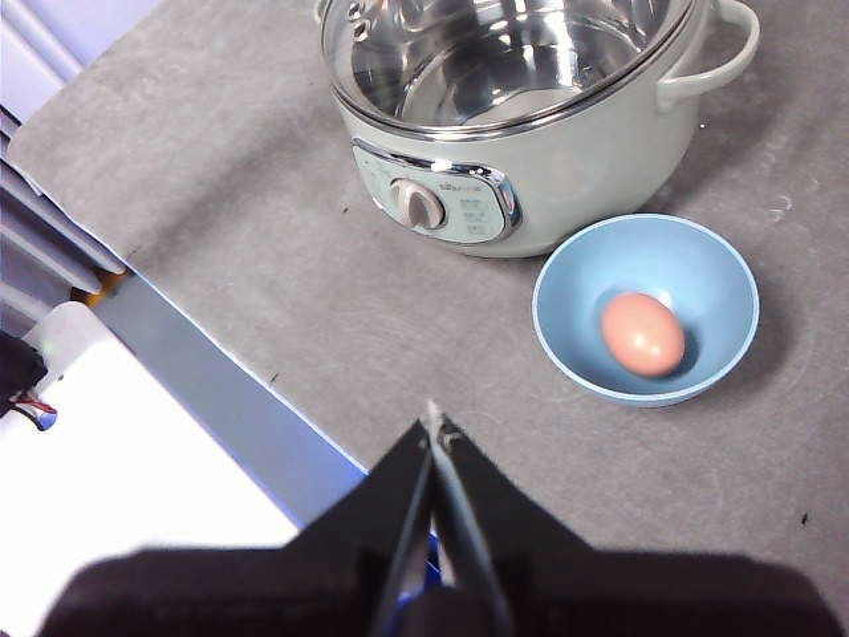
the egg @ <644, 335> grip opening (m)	0.054
